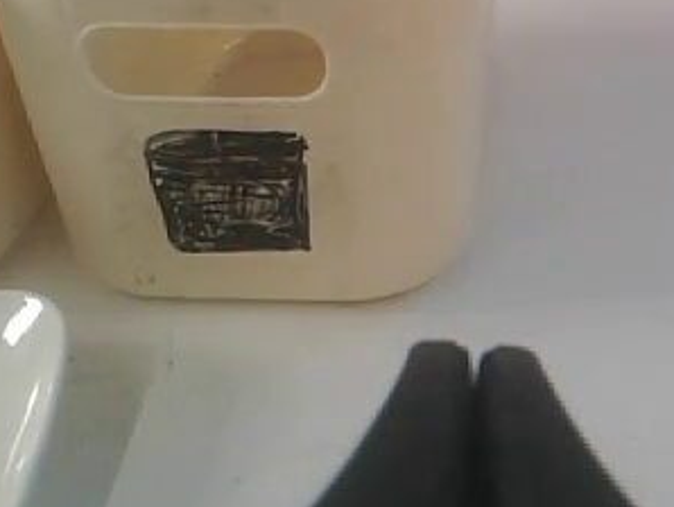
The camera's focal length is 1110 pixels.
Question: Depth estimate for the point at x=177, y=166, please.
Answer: Approx. 14.8 in.

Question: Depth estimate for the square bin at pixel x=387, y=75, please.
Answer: Approx. 12.7 in.

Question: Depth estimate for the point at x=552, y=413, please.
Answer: Approx. 4.0 in.

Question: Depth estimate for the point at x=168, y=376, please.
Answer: Approx. 16.1 in.

